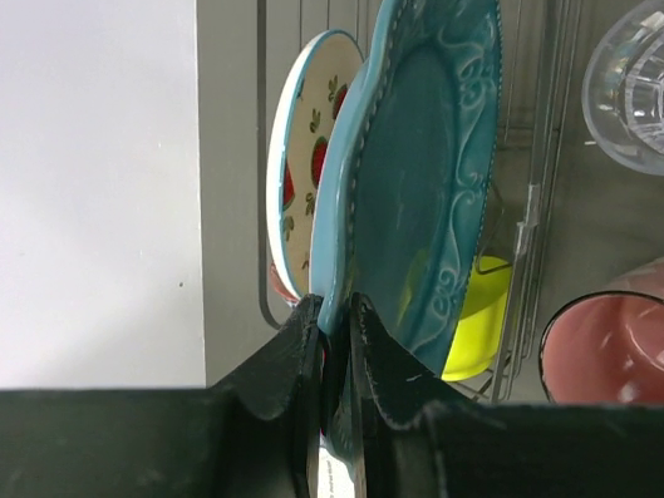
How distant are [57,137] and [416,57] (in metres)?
0.611

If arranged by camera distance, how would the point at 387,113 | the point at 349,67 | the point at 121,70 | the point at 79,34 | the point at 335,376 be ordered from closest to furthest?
the point at 335,376 → the point at 387,113 → the point at 349,67 → the point at 79,34 → the point at 121,70

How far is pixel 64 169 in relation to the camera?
25.52 inches

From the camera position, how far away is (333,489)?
60.5 cm

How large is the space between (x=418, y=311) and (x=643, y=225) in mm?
199

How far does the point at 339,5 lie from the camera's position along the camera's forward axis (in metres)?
0.493

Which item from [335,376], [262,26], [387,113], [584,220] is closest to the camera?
[335,376]

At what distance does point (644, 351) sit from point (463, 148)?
0.213 m

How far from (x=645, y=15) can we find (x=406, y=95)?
0.684 ft

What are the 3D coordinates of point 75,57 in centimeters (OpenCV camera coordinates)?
(-33.2, -24.9, 62.5)

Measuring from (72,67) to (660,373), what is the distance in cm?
70.6

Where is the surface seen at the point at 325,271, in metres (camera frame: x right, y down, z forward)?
(-0.002, 0.006, 0.130)

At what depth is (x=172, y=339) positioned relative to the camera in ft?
2.670

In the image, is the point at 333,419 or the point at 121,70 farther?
the point at 121,70

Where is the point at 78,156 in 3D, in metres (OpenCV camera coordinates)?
(-0.342, -0.125, 0.656)

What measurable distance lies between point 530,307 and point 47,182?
0.602 m

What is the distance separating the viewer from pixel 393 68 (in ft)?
0.473

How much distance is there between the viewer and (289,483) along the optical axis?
0.068 m

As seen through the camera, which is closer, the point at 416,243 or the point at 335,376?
the point at 335,376

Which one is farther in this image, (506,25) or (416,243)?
(506,25)

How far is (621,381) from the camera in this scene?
0.299 m

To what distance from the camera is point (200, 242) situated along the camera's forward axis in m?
0.806

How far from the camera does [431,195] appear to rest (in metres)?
0.205
